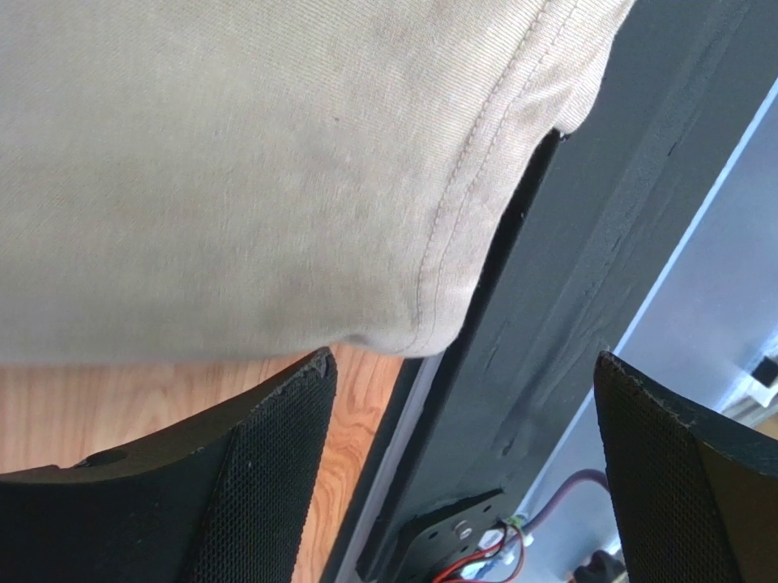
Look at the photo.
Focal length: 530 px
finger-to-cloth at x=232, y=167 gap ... 7.7 cm
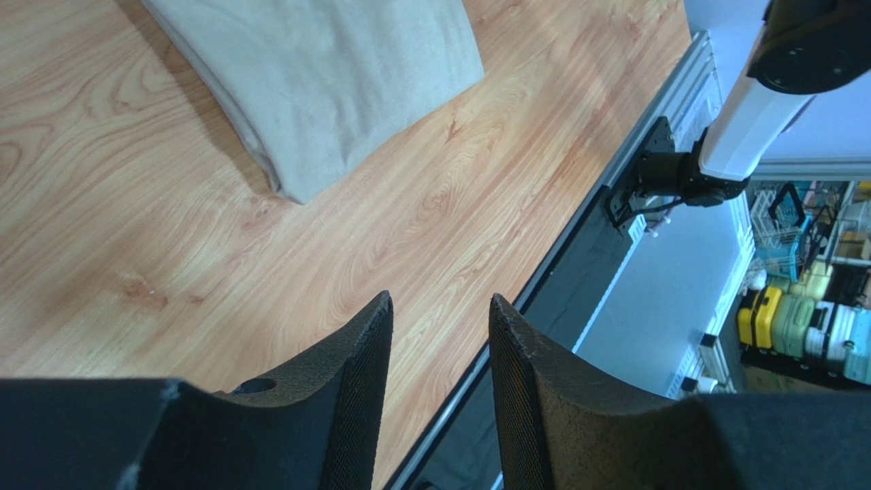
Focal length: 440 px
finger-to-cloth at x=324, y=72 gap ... 24.8 cm
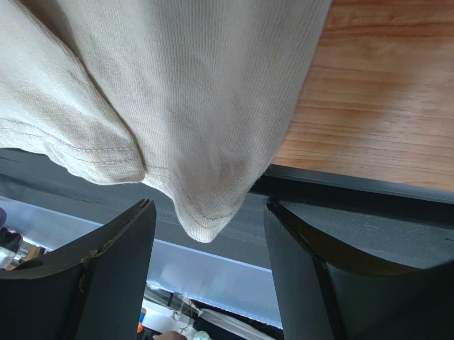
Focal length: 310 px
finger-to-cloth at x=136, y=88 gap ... 6.8 cm
